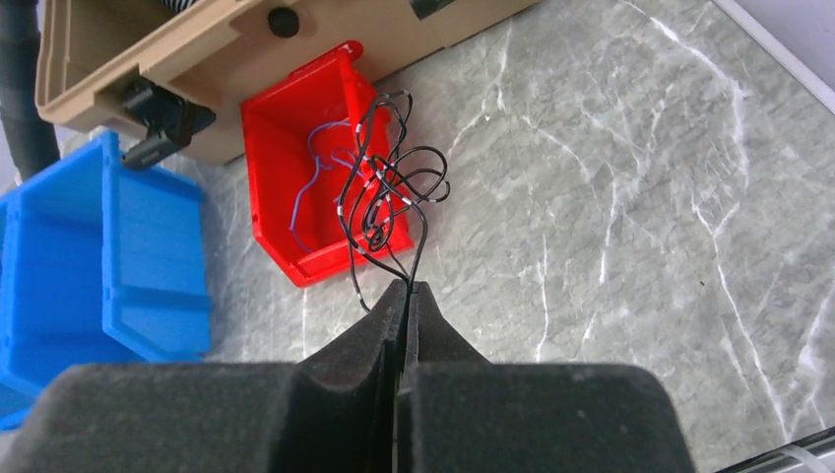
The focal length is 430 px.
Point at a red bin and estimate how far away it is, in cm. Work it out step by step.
Pixel: (323, 96)
Endpoints: (305, 65), (326, 277)
Size in pixels = sqrt((326 - 305)^2 + (277 - 65)^2) = 213 px
True size: about 19.1 cm
Distance from the camera = focal length * true size / size in pixels = 430 * 19.1 / 213 = 38.6 cm
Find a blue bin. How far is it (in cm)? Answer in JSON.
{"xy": [105, 303], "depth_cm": 36.3}
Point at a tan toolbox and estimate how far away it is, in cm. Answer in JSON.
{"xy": [207, 51], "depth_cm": 31.5}
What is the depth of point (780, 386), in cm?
27.1
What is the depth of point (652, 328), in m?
0.305
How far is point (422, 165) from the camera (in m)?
0.407
